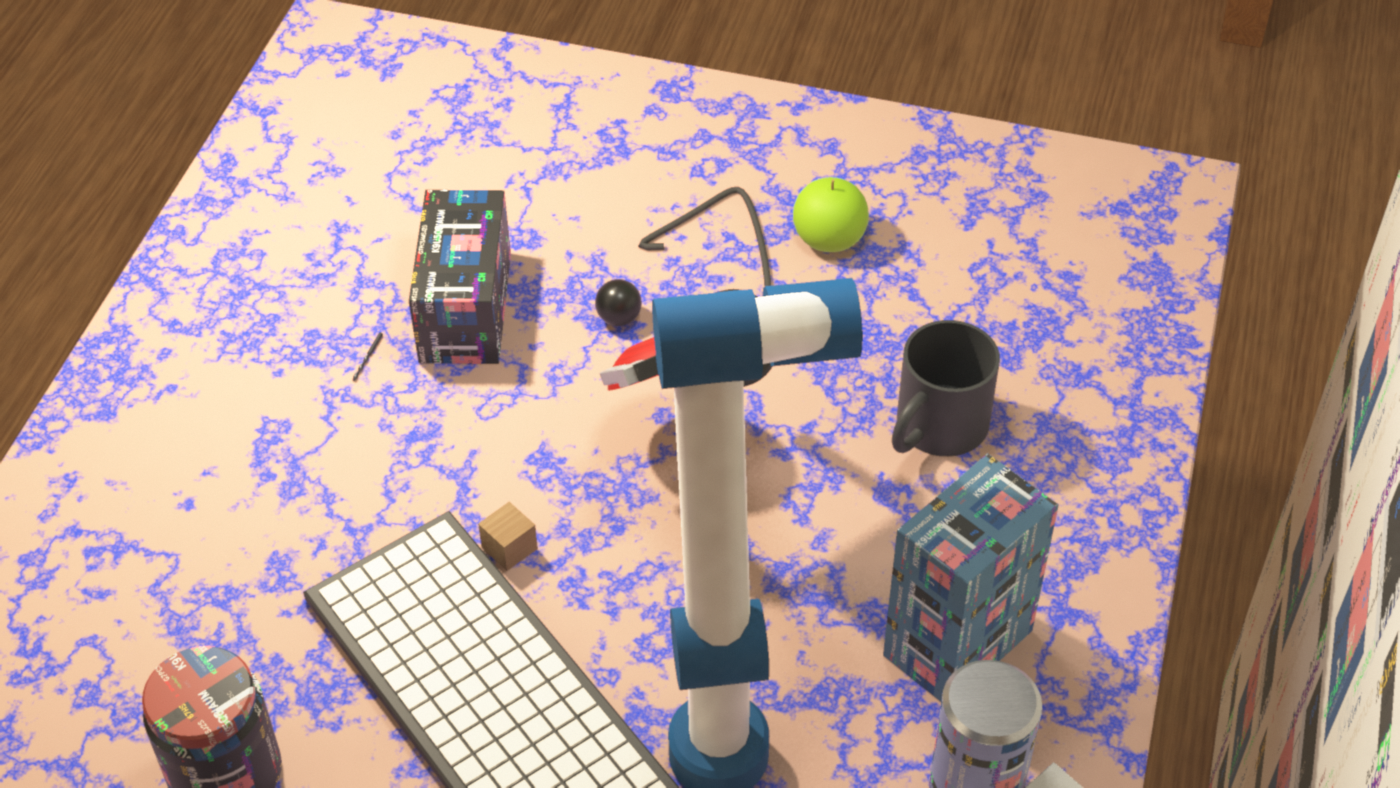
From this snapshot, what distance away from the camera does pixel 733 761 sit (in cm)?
144.2

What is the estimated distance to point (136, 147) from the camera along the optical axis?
312.5cm

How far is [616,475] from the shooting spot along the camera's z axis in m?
1.652

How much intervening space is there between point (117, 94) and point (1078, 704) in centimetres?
217.4

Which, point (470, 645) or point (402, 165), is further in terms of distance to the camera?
point (402, 165)

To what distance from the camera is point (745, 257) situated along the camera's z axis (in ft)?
5.937

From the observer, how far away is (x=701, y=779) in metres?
1.442

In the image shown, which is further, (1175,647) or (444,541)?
(1175,647)

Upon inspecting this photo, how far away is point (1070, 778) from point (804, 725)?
198mm

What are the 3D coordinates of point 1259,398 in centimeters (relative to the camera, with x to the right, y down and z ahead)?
(75.4, 0.6, 279.2)

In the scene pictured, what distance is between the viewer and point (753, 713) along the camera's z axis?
1.467 meters

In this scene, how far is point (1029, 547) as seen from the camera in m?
1.440

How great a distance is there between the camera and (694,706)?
141.1 cm

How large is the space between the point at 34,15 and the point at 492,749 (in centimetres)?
224.8

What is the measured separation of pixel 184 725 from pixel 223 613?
0.199 m

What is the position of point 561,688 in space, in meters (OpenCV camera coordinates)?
(-0.100, 0.214, 1.502)

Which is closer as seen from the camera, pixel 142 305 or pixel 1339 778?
pixel 1339 778
